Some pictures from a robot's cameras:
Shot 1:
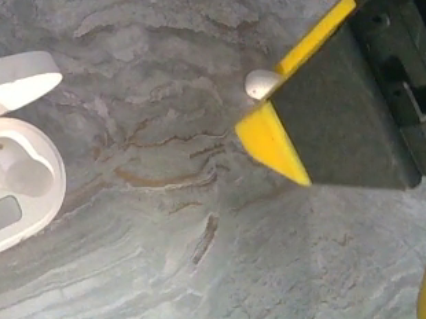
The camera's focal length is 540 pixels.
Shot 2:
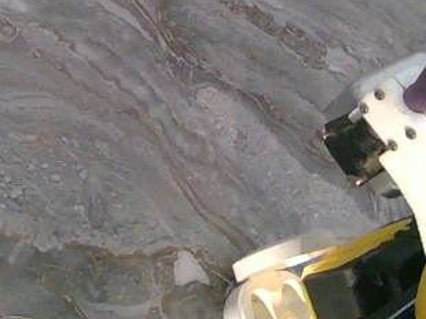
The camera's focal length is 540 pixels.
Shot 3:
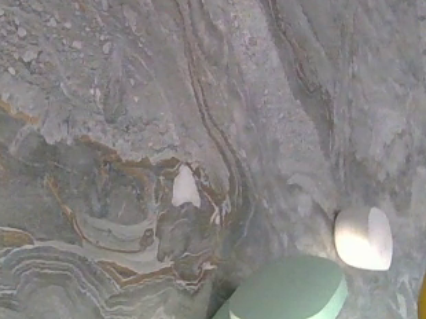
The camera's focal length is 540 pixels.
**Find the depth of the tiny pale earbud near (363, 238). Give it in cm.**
37.8

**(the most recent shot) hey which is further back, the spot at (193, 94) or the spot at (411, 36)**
spot at (411, 36)

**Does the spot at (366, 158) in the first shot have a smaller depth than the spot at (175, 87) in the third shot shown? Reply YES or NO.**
YES

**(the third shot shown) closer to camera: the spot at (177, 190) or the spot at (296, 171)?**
spot at (177, 190)

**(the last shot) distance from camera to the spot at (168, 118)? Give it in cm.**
22.7

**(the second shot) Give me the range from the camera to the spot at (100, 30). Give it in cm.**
31.9

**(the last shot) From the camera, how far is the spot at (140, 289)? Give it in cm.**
20.5

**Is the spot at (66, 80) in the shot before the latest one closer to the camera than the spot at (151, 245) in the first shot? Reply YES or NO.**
NO

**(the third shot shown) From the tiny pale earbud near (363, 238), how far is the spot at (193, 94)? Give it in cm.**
18.8

